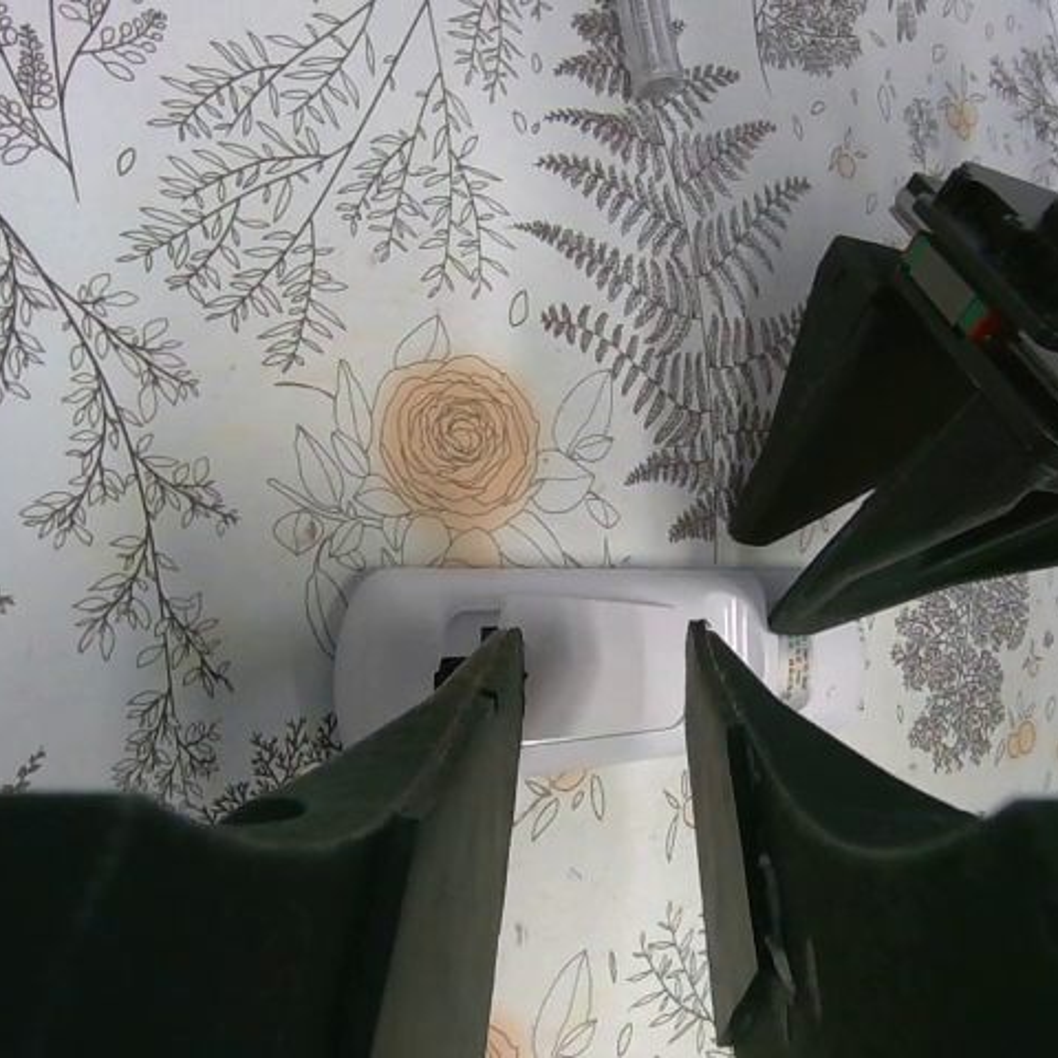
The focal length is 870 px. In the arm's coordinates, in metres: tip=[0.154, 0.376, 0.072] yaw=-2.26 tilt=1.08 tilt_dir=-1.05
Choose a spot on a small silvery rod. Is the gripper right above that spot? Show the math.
Small silvery rod: at (653, 40)
Where the gripper would land: (475, 644)
Gap right in the picture ≈ 0.044 m
Gap up in the picture ≈ 0.158 m
Picture right, in the arm's axes = (cos(yaw), sin(yaw)) = (cos(-2.26), sin(-2.26)) = (-0.636, -0.772)
Picture up, in the arm's axes = (-sin(yaw), cos(yaw)) = (0.772, -0.636)
Move = gap right · picture right + gap up · picture up = 0.044 · (-0.636, -0.772) + 0.158 · (0.772, -0.636) = (0.094, -0.134) m
New position = tip + move = (0.154, 0.376) + (0.094, -0.134) = (0.248, 0.242) m
Length of the move = √(0.094² + (-0.134)²) = 0.164 m
Lined up (within 0.02 m)? 0.164 ≥ 0.02, so no
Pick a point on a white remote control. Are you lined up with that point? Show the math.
White remote control: at (591, 629)
Where the gripper would land: (475, 644)
Gap right in the picture ≈ 0.022 m
Gap up in the picture ≈ 0.003 m
Picture right, in the arm's axes = (cos(yaw), sin(yaw)) = (cos(-2.26), sin(-2.26)) = (-0.636, -0.772)
Picture up, in the arm's axes = (-sin(yaw), cos(yaw)) = (0.772, -0.636)
Move = gap right · picture right + gap up · picture up = 0.022 · (-0.636, -0.772) + 0.003 · (0.772, -0.636) = (-0.012, -0.019) m
New position = tip + move = (0.154, 0.376) + (-0.012, -0.019) = (0.142, 0.357) m
Length of the move = √((-0.012)² + (-0.019)²) = 0.022 m
Lined up (within 0.02 m)? 0.022 ≥ 0.02, so no
